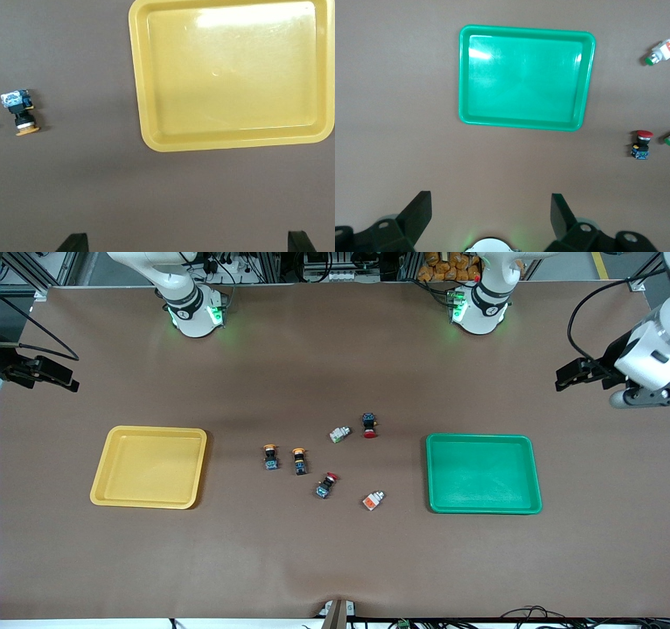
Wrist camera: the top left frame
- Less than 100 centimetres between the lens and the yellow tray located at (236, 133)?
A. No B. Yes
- B.
